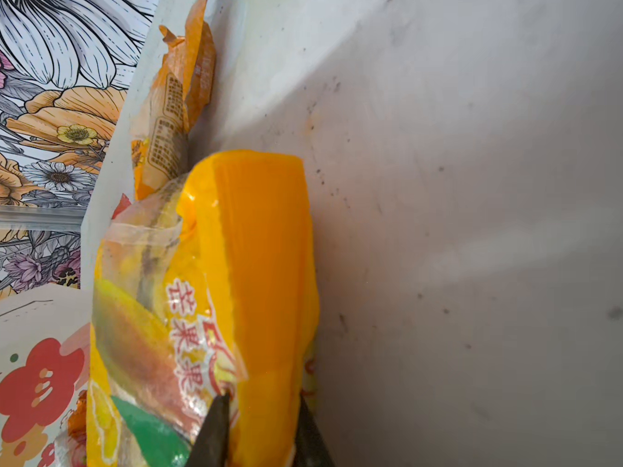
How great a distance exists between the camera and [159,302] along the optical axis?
3.79 inches

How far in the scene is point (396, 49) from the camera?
97mm

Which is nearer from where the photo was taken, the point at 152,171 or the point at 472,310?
the point at 472,310

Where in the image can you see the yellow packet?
[251,254]

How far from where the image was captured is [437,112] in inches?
3.49

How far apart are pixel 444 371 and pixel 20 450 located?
377 millimetres

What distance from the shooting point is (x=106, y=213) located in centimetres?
43.8

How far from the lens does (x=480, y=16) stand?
3.25 inches

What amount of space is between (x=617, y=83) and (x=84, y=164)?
0.695 meters

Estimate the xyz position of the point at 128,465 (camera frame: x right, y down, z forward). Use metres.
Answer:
(-0.073, 0.086, 0.112)

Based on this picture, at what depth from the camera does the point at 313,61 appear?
0.122m

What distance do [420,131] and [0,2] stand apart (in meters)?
0.422

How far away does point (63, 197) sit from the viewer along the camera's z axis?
25.03 inches

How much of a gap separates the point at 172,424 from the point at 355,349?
0.205 feet

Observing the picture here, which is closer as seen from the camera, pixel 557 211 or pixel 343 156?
pixel 557 211

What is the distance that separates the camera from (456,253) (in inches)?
3.32

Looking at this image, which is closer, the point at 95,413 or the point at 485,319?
the point at 485,319

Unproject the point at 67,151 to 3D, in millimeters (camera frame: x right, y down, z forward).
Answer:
(-437, -139, 490)
